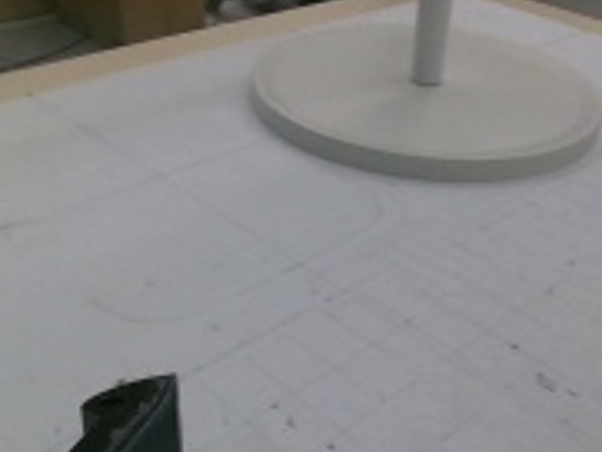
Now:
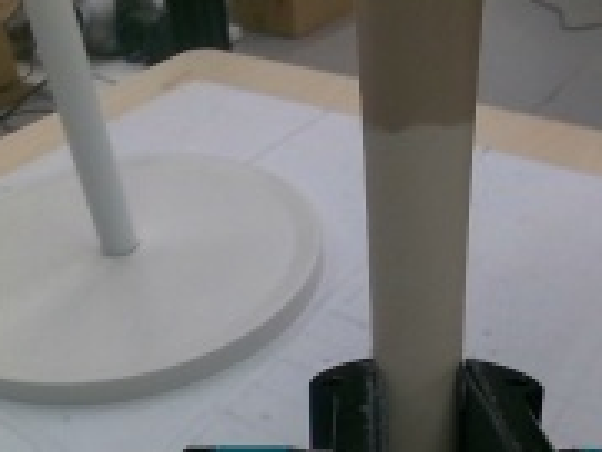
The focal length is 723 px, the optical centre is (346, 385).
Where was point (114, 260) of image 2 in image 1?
[422, 88]
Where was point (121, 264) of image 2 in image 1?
[429, 91]
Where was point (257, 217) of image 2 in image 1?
[544, 81]
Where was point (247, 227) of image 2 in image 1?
[536, 87]
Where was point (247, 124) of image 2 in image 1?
[515, 27]
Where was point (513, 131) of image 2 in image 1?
out of view
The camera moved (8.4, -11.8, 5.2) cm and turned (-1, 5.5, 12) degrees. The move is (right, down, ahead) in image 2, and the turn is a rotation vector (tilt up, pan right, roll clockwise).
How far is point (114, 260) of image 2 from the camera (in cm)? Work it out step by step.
Same point in image 1: (422, 88)
Lens distortion: small
With the camera's turn undone = (422, 88) rotated by (1, -5.5, -12) degrees = (288, 71)
Parallax in y = 71 - 260 = -189 px
Pixels from centre = 71 - 385 = -314 px
Depth = (focal length * move down - pixels from centre * move ahead) / parallax = (723 * (-11.8) - (-314) * 5.2) / (-189) = (-8531.4 - (-1632.8)) / (-189) = -6898.6 / (-189) = 36.5 cm
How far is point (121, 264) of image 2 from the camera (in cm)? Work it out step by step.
Same point in image 1: (429, 91)
Lens distortion: small
With the camera's turn undone = (429, 91) rotated by (1, -5.5, -12) degrees = (296, 73)
Parallax in y = 73 - 264 = -191 px
Pixels from centre = 73 - 385 = -312 px
Depth = (focal length * move down - pixels from centre * move ahead) / parallax = (723 * (-11.8) - (-312) * 5.2) / (-191) = (-8531.4 - (-1622.4)) / (-191) = -6909 / (-191) = 36.2 cm
